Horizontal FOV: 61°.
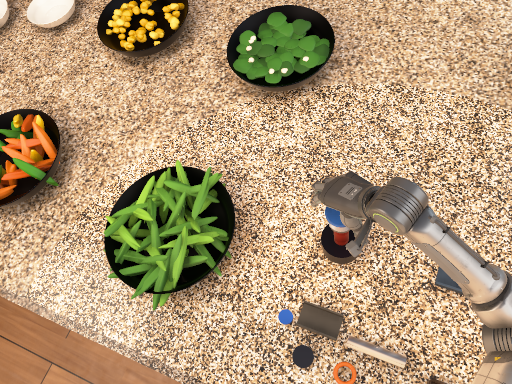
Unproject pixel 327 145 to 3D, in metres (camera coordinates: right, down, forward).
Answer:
(0.207, -0.134, 1.258)

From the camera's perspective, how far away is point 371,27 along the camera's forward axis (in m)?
1.425

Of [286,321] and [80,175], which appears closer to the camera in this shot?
[286,321]

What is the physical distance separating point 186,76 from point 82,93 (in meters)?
0.380

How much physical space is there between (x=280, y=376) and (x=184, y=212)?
0.474m

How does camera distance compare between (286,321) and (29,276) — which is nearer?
(286,321)

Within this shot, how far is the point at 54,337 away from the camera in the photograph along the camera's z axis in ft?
7.071

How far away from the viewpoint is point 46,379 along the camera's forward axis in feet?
6.791

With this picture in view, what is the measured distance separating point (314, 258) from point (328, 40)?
0.693 meters

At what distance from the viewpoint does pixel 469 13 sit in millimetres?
1378

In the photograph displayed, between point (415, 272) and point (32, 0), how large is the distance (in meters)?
1.825

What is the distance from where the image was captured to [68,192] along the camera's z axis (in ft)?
4.430

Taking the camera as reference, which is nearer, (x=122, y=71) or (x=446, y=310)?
(x=446, y=310)

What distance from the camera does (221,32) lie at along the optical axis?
1539 mm

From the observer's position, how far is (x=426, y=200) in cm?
70.4

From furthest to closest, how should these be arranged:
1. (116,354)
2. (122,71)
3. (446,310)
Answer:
1. (116,354)
2. (122,71)
3. (446,310)

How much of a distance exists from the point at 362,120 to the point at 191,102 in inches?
21.62

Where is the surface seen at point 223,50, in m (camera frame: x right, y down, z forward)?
(-0.112, -0.487, 1.499)

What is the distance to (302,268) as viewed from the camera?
1112 millimetres

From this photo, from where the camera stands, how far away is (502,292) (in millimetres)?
718

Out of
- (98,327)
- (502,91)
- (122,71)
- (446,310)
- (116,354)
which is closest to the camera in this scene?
(446,310)

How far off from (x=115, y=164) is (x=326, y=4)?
89.8cm

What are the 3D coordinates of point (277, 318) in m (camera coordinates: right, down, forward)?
(0.053, 0.310, 1.068)
